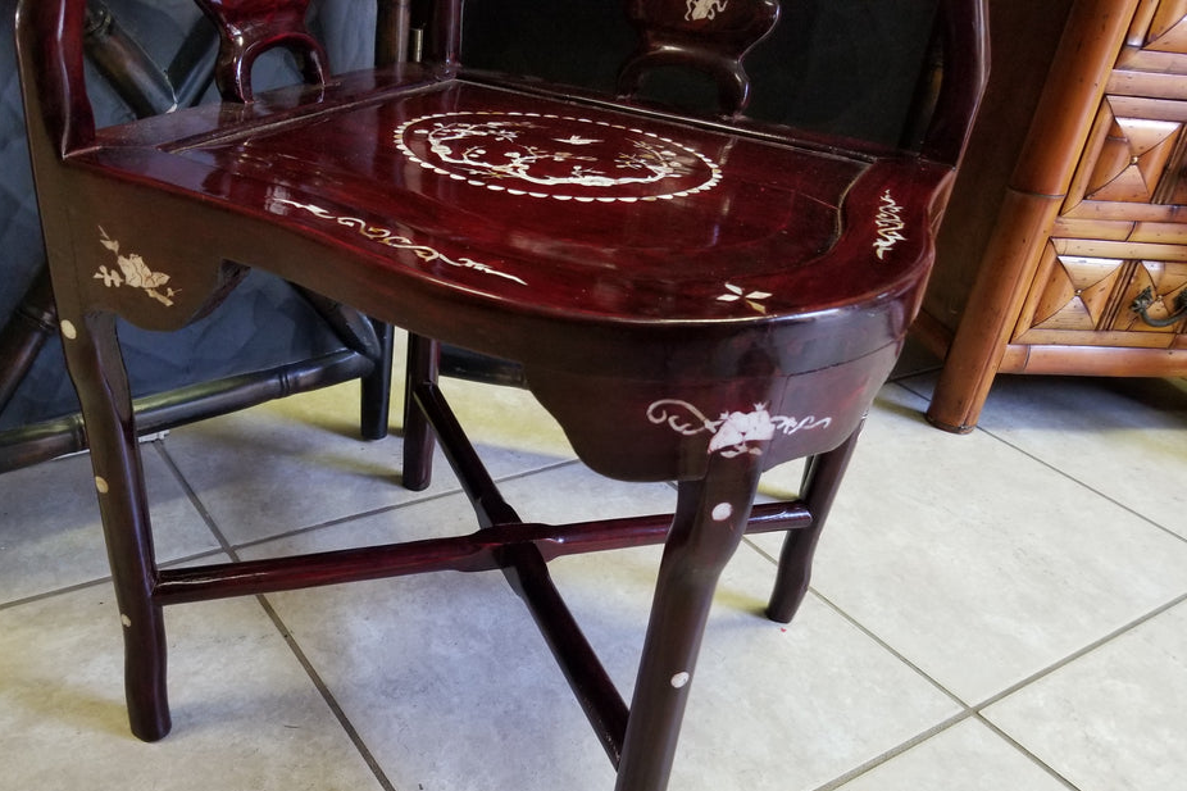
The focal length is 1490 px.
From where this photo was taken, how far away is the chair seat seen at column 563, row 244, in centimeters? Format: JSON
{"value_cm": 91.5}

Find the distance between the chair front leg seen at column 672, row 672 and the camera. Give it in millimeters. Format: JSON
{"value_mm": 985}

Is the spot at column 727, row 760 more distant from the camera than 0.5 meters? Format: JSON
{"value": true}

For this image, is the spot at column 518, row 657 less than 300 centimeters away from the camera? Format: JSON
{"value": true}

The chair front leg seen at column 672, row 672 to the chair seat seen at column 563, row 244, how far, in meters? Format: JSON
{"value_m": 0.289}

